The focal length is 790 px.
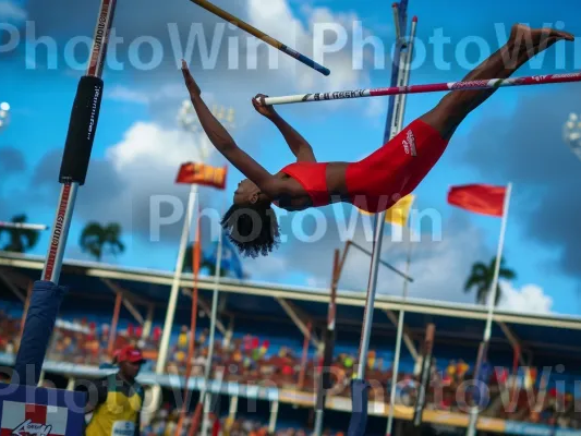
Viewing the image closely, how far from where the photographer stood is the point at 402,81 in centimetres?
758

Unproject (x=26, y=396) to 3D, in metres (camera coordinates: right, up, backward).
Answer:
(-1.48, -1.00, -4.43)

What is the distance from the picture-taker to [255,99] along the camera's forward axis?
18.1 feet

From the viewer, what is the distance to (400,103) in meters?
7.38

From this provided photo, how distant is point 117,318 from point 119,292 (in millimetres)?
1534

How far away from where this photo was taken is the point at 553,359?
28.9 m

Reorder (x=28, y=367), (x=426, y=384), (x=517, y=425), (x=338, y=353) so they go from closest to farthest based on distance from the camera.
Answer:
1. (x=28, y=367)
2. (x=426, y=384)
3. (x=517, y=425)
4. (x=338, y=353)

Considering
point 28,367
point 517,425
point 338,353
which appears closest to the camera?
point 28,367

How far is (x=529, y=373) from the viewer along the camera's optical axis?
27.6 meters

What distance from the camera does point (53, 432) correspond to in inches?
175

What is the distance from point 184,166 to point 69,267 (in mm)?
5929

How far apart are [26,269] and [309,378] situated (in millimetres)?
11456

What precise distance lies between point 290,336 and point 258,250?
991 inches

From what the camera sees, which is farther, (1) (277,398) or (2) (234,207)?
(1) (277,398)

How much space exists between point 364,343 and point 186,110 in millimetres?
23368

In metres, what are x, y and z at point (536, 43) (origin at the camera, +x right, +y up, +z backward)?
(1.49, 1.06, -4.77)

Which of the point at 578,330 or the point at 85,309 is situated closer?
the point at 578,330

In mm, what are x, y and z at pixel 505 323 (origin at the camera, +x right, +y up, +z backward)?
(7123, -3489, -26081)

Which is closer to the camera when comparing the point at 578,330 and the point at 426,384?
the point at 426,384

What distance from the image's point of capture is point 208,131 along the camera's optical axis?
16.8 ft

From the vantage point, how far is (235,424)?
26.2 m

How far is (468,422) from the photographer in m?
24.4

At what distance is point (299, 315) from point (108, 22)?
77.4 ft
